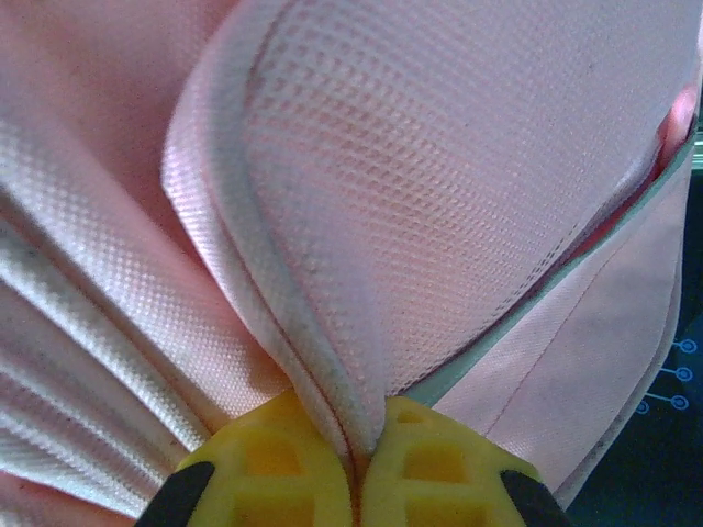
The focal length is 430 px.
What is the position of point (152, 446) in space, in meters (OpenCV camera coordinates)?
(-0.038, 0.035, 0.081)

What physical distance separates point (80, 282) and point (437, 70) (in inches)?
2.66

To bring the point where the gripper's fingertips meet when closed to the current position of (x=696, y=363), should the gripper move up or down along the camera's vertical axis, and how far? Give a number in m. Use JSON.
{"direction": "down", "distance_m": 0.096}

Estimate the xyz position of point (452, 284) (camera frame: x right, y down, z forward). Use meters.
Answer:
(0.023, 0.005, 0.098)

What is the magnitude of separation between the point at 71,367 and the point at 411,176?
0.221 feet

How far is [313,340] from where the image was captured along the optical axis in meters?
0.067

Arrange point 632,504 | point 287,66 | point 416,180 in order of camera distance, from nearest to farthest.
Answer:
point 287,66 < point 416,180 < point 632,504

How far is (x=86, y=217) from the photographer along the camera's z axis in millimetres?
62

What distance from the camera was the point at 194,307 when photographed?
0.072m

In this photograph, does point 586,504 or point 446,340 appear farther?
point 586,504

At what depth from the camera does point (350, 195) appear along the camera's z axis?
0.072m

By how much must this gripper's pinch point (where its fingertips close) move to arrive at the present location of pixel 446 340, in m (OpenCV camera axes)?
(0.022, -0.015, 0.010)

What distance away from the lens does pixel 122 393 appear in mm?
77

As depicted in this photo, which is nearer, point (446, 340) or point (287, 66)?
point (287, 66)

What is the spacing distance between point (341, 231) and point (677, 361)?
665 millimetres

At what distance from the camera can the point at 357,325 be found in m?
0.072

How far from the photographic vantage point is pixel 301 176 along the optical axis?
0.064 meters

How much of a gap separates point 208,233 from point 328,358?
0.089 ft

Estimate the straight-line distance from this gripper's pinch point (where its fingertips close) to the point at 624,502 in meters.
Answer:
0.640

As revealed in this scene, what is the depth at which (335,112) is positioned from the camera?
0.064 meters

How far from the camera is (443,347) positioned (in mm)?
104

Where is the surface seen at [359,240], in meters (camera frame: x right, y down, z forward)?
(0.001, -0.004, 0.075)

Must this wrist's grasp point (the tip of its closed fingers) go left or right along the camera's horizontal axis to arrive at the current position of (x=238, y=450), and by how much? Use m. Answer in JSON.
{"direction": "left", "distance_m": 0.019}

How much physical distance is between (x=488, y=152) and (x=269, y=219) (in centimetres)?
5.2

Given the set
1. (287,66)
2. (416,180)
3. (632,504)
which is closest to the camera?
(287,66)

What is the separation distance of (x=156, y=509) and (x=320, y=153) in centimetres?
5.3

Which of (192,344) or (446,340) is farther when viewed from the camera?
(446,340)
